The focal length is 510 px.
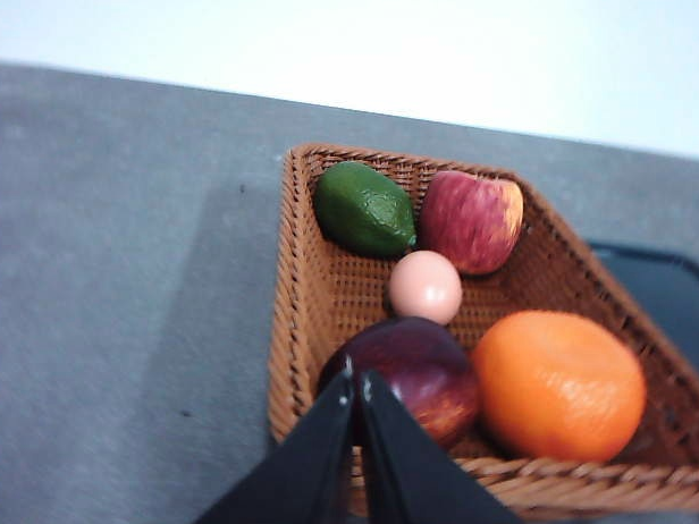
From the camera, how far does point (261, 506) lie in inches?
2.90

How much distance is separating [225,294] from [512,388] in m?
0.191

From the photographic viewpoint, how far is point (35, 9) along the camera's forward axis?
61.0cm

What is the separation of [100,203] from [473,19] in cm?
50.5

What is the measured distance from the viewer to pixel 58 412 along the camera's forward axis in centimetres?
24.3

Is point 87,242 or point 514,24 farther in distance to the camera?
point 514,24

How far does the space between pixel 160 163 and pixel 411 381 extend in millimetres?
362

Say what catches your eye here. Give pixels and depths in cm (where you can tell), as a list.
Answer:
- dark red fruit (410,371): 20.3 cm
- basket (326,298)

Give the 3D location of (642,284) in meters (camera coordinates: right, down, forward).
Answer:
(0.247, 0.019, 0.431)

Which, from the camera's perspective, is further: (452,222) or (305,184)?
(305,184)

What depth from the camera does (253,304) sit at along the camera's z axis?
330 millimetres

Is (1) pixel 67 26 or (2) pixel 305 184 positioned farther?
(1) pixel 67 26

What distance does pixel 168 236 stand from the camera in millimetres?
378

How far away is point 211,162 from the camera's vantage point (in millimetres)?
494

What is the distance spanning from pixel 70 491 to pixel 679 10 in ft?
2.692

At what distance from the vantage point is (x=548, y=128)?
2.463ft

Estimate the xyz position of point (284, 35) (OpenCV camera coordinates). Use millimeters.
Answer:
(-81, -282, 648)

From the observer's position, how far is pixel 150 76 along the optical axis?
666 millimetres
